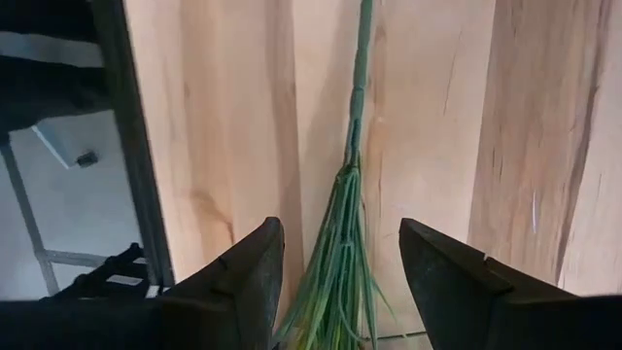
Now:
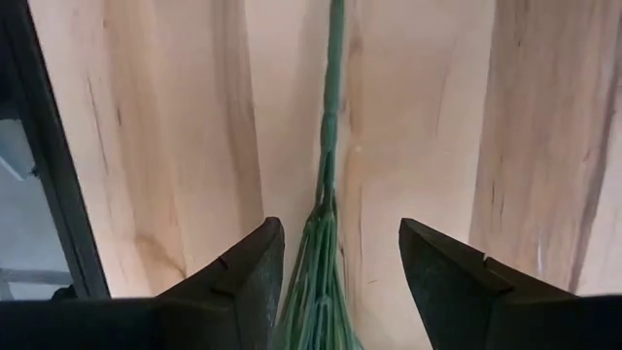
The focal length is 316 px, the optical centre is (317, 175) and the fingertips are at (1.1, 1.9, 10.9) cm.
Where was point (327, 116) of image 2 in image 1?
[355, 90]
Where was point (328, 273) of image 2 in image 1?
[352, 220]
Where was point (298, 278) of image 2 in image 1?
[327, 225]
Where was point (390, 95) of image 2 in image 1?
[408, 75]
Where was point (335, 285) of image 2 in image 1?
[357, 231]
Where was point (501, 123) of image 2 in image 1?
[500, 99]
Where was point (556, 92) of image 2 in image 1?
[546, 73]
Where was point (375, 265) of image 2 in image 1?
[391, 219]
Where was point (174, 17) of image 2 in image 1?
[236, 11]
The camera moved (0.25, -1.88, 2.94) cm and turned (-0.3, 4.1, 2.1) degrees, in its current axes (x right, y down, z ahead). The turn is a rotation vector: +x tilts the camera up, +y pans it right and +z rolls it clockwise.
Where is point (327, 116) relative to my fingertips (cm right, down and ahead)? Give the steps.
Match in image 1: (355, 90)
Lens distortion: small
Without the rotation = (355, 90) rotated by (0.3, -4.1, -2.1) degrees = (329, 88)
Shift in y = 88 - 116 = -28 px
Pixels from centre = 88 - 175 = -87 px
Depth = (focal length * move down - pixels from centre * move ahead) / shift = (316 * (-1.88) - (-87) * 2.94) / (-28) = (-594.08 - (-255.78)) / (-28) = -338.3 / (-28) = 12.1 cm
Right of the camera = (x - centre x) * depth / focal length = (327 - 317) * 12.1 / 316 = 0.4 cm
Down from the camera = (y - centre y) * depth / focal length = (116 - 175) * 12.1 / 316 = -2.3 cm
From the fingertips = (right, down, depth) - fingertips = (0.4, -2.3, 12.1) - (1.1, 1.9, 10.9) = (-0.7, -4.2, 1.2) cm
Between the fingers? no
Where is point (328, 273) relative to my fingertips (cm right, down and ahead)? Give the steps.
Match in image 1: (352, 220)
Lens distortion: small
Without the rotation = (352, 220) rotated by (0.3, -4.1, -2.1) degrees = (331, 217)
Shift in y = 217 - 273 = -56 px
Pixels from centre = 217 - 175 = 42 px
Depth = (focal length * move down - pixels from centre * move ahead) / shift = (316 * (-1.88) - 42 * 2.94) / (-56) = (-594.08 - 123.48) / (-56) = -717.56 / (-56) = 12.8 cm
Right of the camera = (x - centre x) * depth / focal length = (328 - 317) * 12.8 / 316 = 0.4 cm
Down from the camera = (y - centre y) * depth / focal length = (273 - 175) * 12.8 / 316 = 4.0 cm
From the fingertips = (right, down, depth) - fingertips = (0.4, 4.0, 12.8) - (1.1, 1.9, 10.9) = (-0.7, 2.1, 1.9) cm
Between the fingers? no
